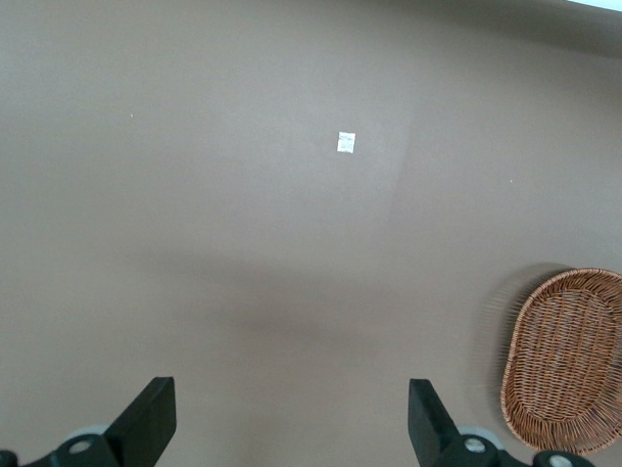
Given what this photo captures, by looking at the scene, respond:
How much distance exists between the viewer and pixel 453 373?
2.067 ft

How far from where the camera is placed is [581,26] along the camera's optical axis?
0.57m

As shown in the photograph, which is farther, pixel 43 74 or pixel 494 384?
pixel 494 384

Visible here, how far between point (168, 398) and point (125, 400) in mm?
624

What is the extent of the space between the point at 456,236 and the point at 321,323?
24.8 centimetres

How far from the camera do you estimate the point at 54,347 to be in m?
0.62

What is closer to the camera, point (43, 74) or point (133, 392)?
point (43, 74)

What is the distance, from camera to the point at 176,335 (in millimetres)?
616

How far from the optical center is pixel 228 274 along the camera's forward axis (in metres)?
0.61

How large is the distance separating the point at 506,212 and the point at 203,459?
620 mm

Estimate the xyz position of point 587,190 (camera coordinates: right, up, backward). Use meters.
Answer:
(0.426, 0.066, -0.599)

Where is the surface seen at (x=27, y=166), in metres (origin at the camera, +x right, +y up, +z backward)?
(-0.416, 0.098, -0.585)

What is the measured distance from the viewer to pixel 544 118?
585 millimetres

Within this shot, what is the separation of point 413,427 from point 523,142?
0.58m

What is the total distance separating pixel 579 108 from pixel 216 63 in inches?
21.28

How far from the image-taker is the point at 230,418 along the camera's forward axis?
632 millimetres

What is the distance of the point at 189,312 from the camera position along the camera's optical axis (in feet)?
2.01

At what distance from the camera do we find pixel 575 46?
57.4 cm

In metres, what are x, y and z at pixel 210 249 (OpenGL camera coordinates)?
(-0.151, -0.025, -0.602)

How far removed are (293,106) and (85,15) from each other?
0.31 metres

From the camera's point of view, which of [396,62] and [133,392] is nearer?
[396,62]
